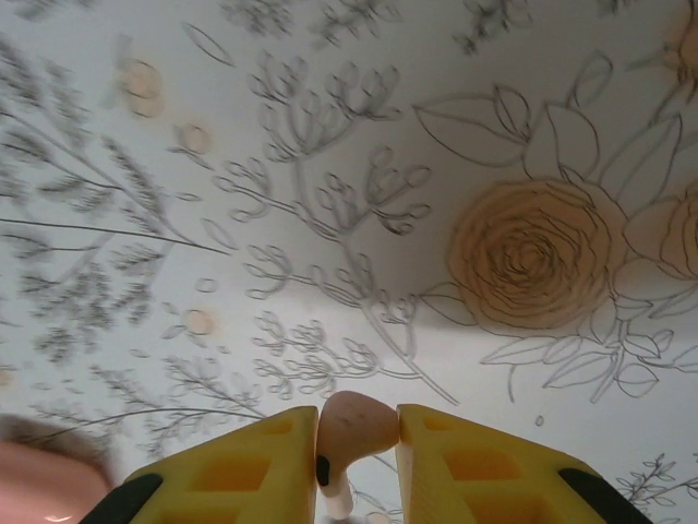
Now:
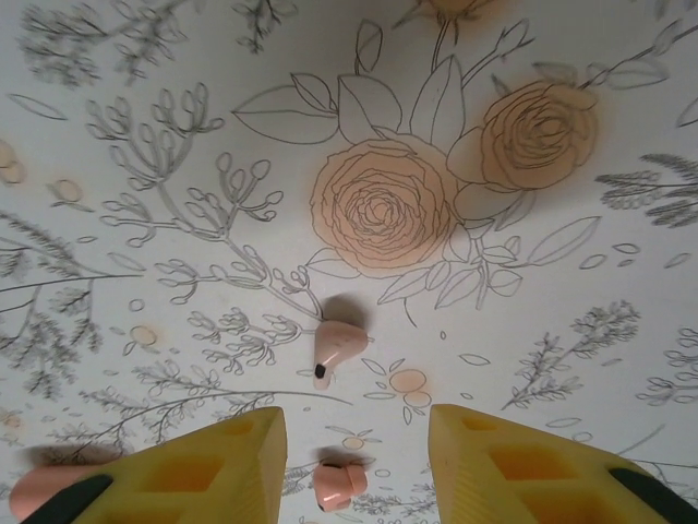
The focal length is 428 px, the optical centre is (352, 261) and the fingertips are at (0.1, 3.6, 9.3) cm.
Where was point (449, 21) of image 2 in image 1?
[690, 79]
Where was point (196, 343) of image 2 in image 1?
[253, 348]
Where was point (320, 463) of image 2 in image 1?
out of view
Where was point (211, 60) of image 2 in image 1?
[416, 48]
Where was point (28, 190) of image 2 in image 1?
[154, 127]
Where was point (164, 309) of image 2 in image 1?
[235, 299]
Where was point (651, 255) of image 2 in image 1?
out of view
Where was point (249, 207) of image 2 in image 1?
[385, 214]
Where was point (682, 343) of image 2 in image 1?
out of view
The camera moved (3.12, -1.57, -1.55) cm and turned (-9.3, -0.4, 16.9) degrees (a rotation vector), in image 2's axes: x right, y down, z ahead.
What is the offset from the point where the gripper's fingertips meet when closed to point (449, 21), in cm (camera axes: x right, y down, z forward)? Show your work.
In image 1: (690, 79)
Lens distortion: small
Without the rotation = (690, 79) rotated by (9.3, 0.4, -16.9) degrees = (646, -116)
Shift in x = 646 - 449 = 197 px
Pixels from centre = 646 - 352 = 294 px
Depth = (focal length * move right - pixels from centre * move ahead) / shift = (428 * 3.12 - 294 * (-1.55)) / 197 = (1335.36 - (-455.7)) / 197 = 1791.06 / 197 = 9.1 cm
Right of the camera = (x - centre x) * depth / focal length = (449 - 352) * 9.1 / 428 = 2.1 cm
Down from the camera = (y - centre y) * depth / focal length = (21 - 261) * 9.1 / 428 = -5.1 cm
From the fingertips = (right, down, depth) - fingertips = (2.1, -5.1, 9.1) - (0.1, 3.6, 9.3) = (2.0, -8.7, -0.2) cm
If I closed now, would that point be between the fingertips? no
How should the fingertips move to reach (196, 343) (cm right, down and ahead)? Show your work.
In image 1: (253, 348)
Lens distortion: small
Without the rotation = (253, 348) rotated by (9.3, 0.4, -16.9) degrees = (277, 302)
Shift in x = 277 - 196 = 81 px
Pixels from centre = 277 - 352 = -75 px
Depth = (focal length * move right - pixels from centre * move ahead) / shift = (428 * 3.12 - (-75) * (-1.55)) / 81 = (1335.36 - 116.25) / 81 = 1219.11 / 81 = 15.1 cm
Right of the camera = (x - centre x) * depth / focal length = (196 - 352) * 15.1 / 428 = -5.5 cm
Down from the camera = (y - centre y) * depth / focal length = (343 - 261) * 15.1 / 428 = 2.9 cm
From the fingertips = (right, down, depth) - fingertips = (-5.5, 2.9, 15.1) - (0.1, 3.6, 9.3) = (-5.6, -0.7, 5.8) cm
If I closed now, would that point be between the fingertips? no
